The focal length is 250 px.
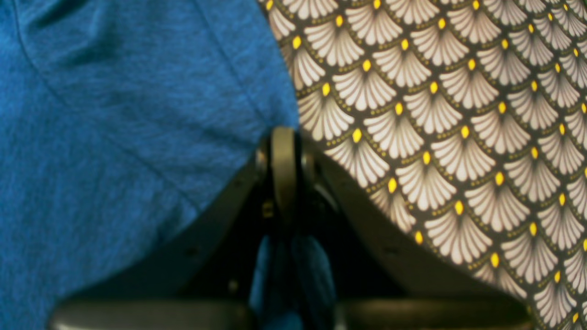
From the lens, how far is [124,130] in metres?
0.108

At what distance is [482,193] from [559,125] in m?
0.067

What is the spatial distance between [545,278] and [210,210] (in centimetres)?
16.2

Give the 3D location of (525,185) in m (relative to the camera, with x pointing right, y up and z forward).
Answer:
(0.121, -0.011, 0.130)

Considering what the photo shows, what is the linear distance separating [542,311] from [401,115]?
11.6 centimetres

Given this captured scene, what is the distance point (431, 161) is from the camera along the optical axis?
0.418 feet

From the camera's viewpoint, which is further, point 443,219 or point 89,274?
point 443,219

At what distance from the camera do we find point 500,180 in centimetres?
12.9

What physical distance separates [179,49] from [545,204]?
0.657 ft

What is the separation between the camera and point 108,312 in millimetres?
37

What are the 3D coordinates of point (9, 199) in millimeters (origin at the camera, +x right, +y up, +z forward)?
(-115, -14, 99)

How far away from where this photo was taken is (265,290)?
0.099 meters

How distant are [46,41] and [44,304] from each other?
0.118 metres

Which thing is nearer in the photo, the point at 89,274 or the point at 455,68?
the point at 89,274

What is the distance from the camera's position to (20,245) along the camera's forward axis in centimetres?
9.5

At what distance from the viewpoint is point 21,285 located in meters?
0.093

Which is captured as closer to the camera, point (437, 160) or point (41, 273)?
point (41, 273)

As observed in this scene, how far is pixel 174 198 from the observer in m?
0.105

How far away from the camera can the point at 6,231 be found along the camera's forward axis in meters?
0.096

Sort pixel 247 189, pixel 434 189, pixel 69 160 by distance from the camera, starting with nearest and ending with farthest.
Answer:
pixel 247 189 < pixel 69 160 < pixel 434 189

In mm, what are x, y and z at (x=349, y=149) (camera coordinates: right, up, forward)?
(27, 8, 124)

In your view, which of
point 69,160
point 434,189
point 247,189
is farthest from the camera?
point 434,189

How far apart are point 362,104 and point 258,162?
0.066 metres
